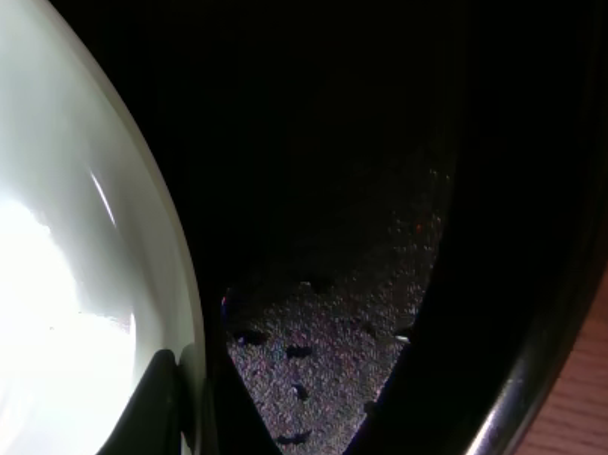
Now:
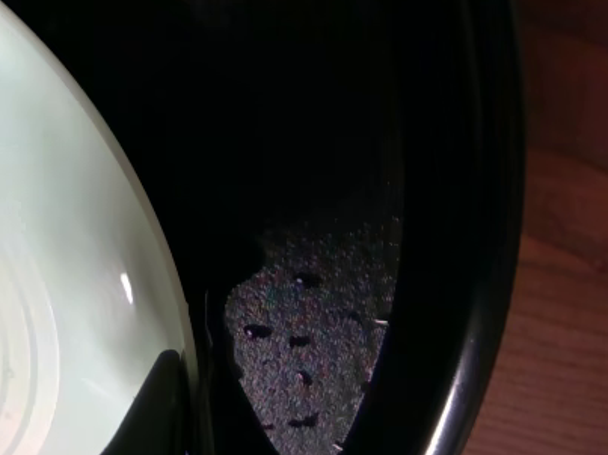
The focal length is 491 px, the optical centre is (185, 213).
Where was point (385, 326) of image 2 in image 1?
[404, 342]
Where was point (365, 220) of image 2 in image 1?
[397, 217]
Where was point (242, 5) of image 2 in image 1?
out of view
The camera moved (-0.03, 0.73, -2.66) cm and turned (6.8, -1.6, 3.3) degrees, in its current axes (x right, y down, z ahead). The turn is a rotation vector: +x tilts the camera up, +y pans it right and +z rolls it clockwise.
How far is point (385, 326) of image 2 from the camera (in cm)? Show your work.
Same point in image 1: (404, 342)
Lens distortion: small
Without the rotation = (404, 342) rotated by (-6.8, 1.6, -3.3) degrees = (439, 395)
Shift in y = 395 - 326 = 69 px
Pixels from centre = 395 - 213 = 182 px
Depth = (focal length * move down - pixels from centre * move ahead) / shift = (491 * 0.73 - 182 * (-2.66)) / 69 = (358.43 - (-484.12)) / 69 = 842.55 / 69 = 12.2 cm
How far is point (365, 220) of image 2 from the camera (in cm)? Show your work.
Same point in image 1: (397, 217)
Lens distortion: small
Without the rotation = (397, 217) rotated by (-6.8, 1.6, -3.3) degrees = (417, 263)
Shift in x = 417 - 365 = 52 px
Pixels from centre = 417 - 185 = 232 px
Depth = (focal length * move right - pixels from centre * move ahead) / shift = (491 * (-0.03) - 232 * (-2.66)) / 52 = (-14.73 - (-617.12)) / 52 = 602.39 / 52 = 11.6 cm
